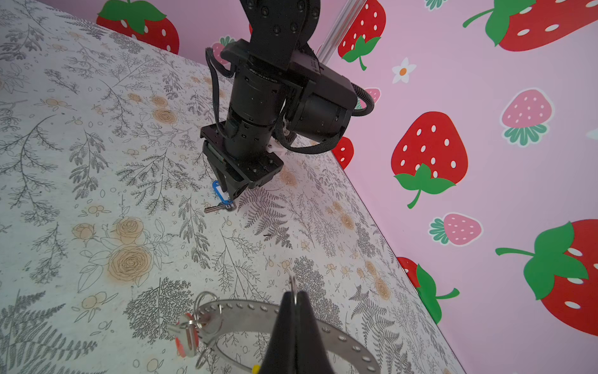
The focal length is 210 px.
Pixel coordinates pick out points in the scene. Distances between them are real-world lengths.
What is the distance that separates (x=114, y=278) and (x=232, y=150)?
17.5cm

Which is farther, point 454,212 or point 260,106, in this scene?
point 454,212

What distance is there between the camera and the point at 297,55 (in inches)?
7.68

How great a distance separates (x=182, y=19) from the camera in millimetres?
542

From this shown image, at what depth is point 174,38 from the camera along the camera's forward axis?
0.564 m

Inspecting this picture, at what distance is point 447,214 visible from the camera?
0.498m

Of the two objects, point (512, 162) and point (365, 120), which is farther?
point (365, 120)

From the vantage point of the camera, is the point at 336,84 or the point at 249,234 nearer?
the point at 336,84

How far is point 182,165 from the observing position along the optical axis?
1.142 feet

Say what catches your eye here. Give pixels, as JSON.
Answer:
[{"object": "keyring", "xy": [245, 311]}, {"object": "red-tagged key", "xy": [184, 334]}]

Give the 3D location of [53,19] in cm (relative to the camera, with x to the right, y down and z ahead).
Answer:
(-44.7, -28.4, 37.6)

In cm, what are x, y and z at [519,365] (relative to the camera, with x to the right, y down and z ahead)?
(40.9, 30.9, 40.6)

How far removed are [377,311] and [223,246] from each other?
0.301 meters

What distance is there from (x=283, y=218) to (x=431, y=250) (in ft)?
1.226

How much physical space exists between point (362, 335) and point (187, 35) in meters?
0.767

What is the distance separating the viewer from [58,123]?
27.7 cm

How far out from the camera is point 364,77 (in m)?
0.665

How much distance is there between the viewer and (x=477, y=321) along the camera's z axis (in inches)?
17.75
